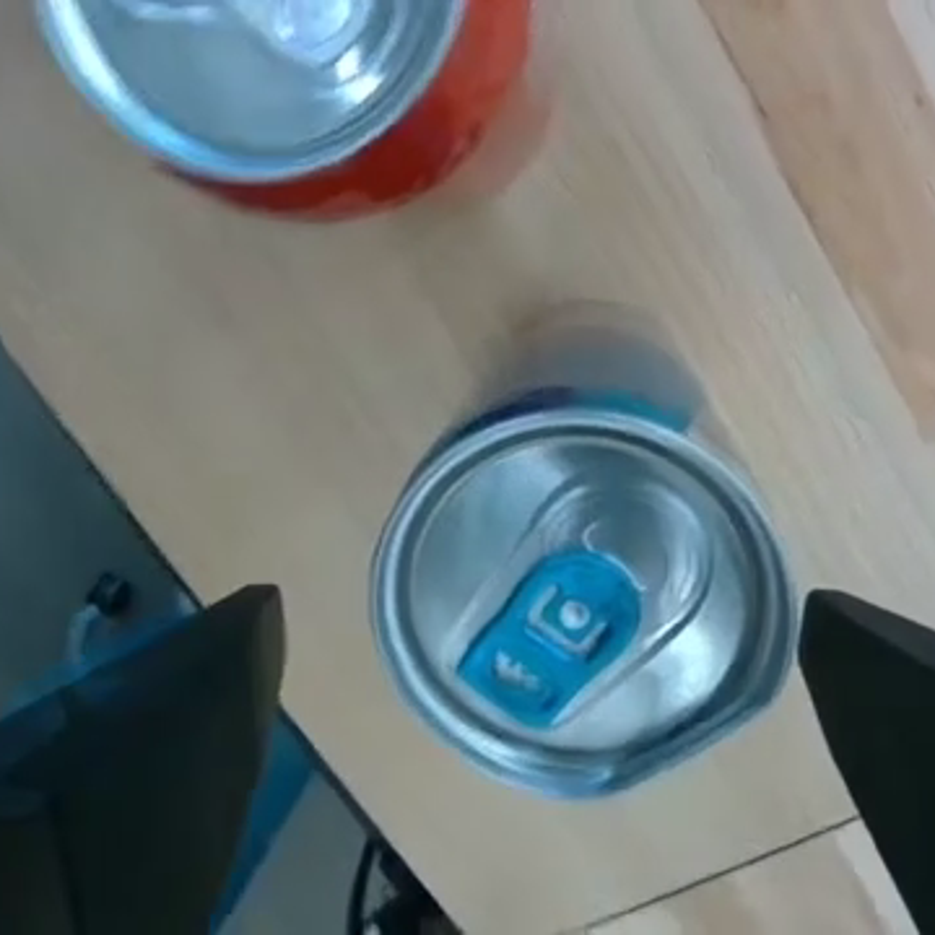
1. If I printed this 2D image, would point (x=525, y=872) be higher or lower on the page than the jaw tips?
In the 2D image, point (x=525, y=872) appears lower than the jaw tips.
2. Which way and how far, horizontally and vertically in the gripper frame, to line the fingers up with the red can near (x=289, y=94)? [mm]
To center the red can near (x=289, y=94) on the tool axis, the gripper moves 31 millimeters left and 64 millimeters up.
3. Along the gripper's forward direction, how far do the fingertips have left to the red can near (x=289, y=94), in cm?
The approach-axis offset between the TCP and the red can near (x=289, y=94) is 1.3 centimeters.
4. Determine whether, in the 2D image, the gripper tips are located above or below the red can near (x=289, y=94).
In the 2D image, the gripper tips are below the red can near (x=289, y=94).
